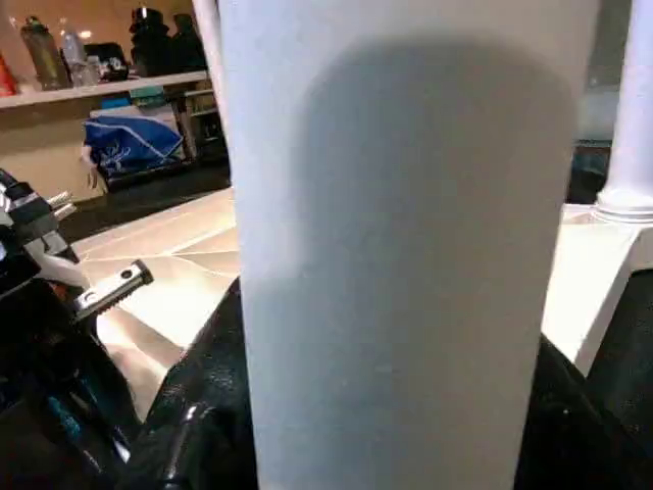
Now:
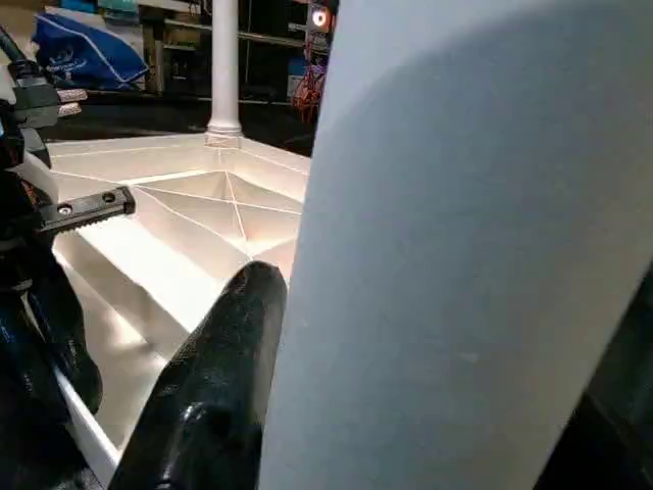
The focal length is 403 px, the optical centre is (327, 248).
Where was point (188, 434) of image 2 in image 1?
on the gripper
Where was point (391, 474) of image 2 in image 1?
out of view
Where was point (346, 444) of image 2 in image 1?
out of view
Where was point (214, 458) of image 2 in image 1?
on the gripper
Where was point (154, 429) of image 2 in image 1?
on the gripper
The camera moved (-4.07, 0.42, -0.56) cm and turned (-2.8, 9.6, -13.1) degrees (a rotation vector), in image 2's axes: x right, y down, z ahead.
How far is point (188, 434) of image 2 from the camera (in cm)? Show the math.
In image 1: it moves with the camera, so can't triangulate
Depth by eye ≈ 5.9 cm
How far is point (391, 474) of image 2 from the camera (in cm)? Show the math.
In image 1: out of view, so can't triangulate
Depth by eye ≈ 6.1 cm
